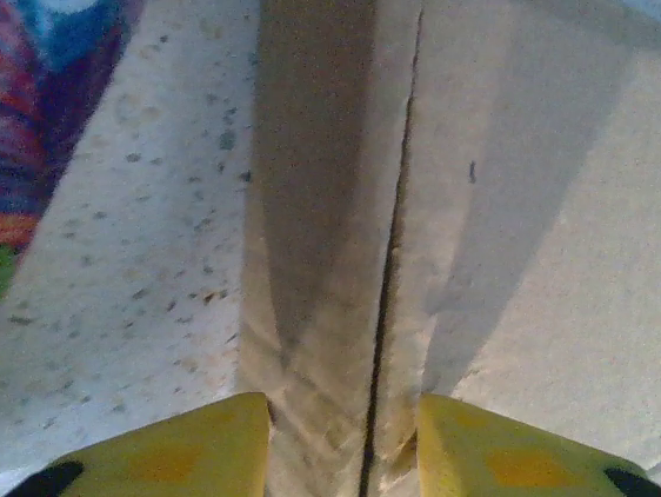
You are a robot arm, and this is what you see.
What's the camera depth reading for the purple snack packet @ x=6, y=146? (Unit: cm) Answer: About 6.4 centimeters from the camera.
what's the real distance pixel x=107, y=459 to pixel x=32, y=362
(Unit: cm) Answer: ~4.3 centimeters
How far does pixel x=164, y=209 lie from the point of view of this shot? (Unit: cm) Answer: Maybe 10.6 centimeters.
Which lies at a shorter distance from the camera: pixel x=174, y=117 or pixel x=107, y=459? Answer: pixel x=107, y=459
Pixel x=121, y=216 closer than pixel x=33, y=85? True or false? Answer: False.
